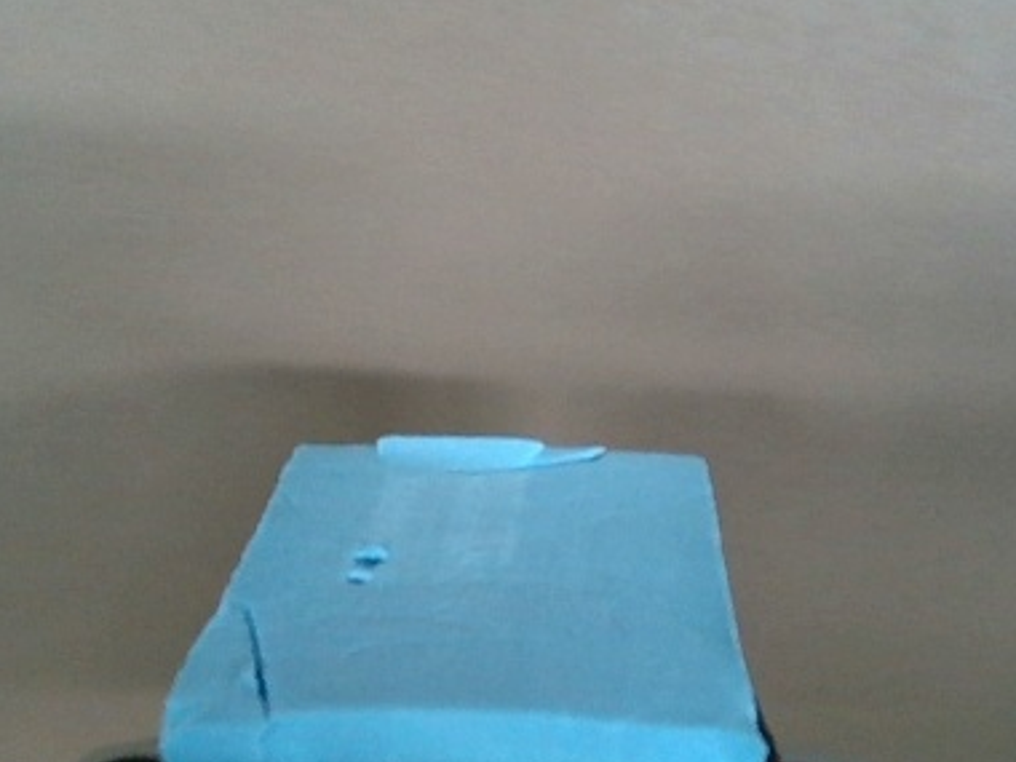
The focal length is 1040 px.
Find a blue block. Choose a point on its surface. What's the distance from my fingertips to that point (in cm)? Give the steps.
Where the fingertips would meet: at (494, 729), depth ≈ 16.4 cm
Blue block: at (463, 739), depth ≈ 11.2 cm
Ahead = object depth − fingertip depth = 11.2 − 16.4 = -5.2 cm
Right of the fingertips ≈ 0.0 cm
Down from the fingertips ≈ -1.9 cm
Straight-line distance = √(ahead² + right² + down²) = √((-5.2)² + 0.0² + (-1.9)²) = 5.5 cm
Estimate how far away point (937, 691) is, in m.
0.246
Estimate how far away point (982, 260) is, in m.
0.216
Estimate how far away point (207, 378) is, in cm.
21.4
